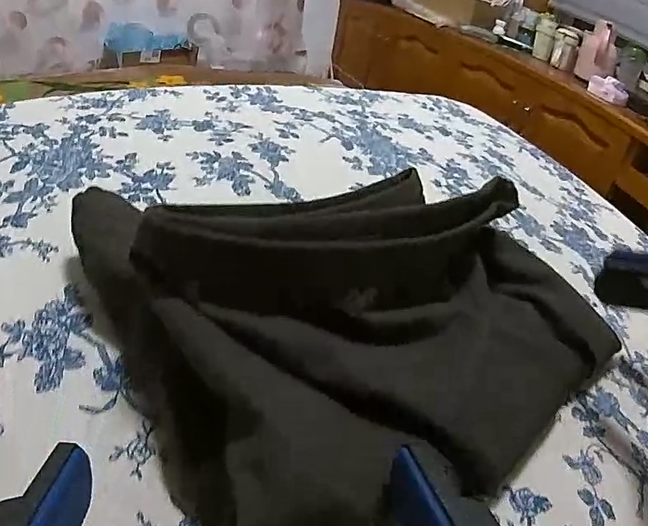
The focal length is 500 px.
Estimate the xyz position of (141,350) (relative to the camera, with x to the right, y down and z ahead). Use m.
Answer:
(-0.062, 0.029, 0.164)

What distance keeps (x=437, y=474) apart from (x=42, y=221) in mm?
210

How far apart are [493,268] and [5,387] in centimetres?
20.9

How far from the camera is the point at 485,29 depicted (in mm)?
1678

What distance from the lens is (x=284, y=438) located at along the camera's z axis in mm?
124

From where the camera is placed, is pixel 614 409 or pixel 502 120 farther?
pixel 502 120

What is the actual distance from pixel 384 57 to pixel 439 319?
197.4cm

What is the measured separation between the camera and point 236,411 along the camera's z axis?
13.0 centimetres

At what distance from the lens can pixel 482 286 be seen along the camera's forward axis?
0.216 m

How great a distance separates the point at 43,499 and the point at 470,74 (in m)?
1.777

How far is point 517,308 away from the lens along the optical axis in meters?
0.214

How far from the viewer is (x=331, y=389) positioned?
0.483 ft

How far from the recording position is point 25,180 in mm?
245

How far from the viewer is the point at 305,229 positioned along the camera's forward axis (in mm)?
165

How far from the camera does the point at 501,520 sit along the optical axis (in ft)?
0.481

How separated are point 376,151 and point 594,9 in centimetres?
179.6

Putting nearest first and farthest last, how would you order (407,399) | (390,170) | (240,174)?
1. (407,399)
2. (240,174)
3. (390,170)

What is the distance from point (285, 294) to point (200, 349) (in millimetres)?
34

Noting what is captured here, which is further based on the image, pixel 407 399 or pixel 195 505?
pixel 407 399

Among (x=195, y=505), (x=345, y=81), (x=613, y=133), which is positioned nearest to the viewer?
(x=195, y=505)

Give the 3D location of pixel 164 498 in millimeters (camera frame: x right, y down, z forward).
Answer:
(-44, 66, 127)

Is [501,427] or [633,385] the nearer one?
[501,427]

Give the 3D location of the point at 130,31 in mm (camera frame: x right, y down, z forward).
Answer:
(-697, -917, 1711)
